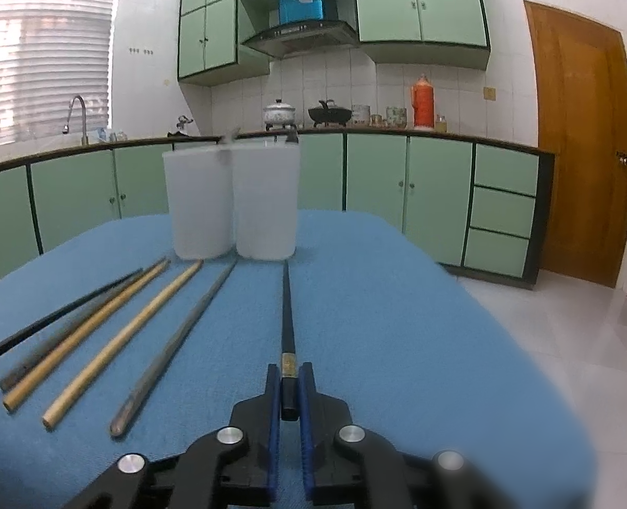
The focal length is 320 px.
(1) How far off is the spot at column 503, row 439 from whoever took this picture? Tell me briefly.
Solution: Looks like 11.2 cm.
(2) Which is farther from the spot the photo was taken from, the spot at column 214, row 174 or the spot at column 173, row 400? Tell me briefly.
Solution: The spot at column 214, row 174 is further.
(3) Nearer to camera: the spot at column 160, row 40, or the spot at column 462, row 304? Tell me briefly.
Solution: The nearer one is the spot at column 462, row 304.
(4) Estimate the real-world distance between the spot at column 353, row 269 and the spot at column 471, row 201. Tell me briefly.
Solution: ~154.7 cm
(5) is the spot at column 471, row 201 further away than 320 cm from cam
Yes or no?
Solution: no
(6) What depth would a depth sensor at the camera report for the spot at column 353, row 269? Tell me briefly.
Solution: 32.0 cm.
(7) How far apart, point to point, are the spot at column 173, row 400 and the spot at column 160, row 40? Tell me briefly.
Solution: Looks like 292.4 cm.
